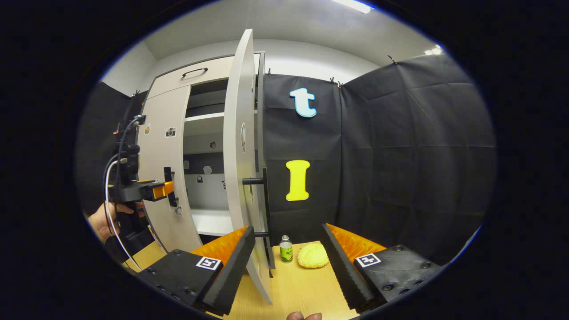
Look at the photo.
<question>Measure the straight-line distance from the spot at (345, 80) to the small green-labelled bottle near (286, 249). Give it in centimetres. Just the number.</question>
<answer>150</answer>
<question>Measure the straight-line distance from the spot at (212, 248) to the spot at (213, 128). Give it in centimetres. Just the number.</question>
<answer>54</answer>
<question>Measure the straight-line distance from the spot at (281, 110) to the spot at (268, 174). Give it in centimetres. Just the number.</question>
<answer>48</answer>
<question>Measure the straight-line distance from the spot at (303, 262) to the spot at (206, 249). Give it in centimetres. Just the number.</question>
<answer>66</answer>
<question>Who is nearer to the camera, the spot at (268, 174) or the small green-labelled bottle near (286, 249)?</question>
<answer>small green-labelled bottle near (286, 249)</answer>
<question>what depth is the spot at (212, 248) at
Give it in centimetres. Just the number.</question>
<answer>9</answer>
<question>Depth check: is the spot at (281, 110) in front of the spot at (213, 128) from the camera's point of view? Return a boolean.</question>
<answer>false</answer>
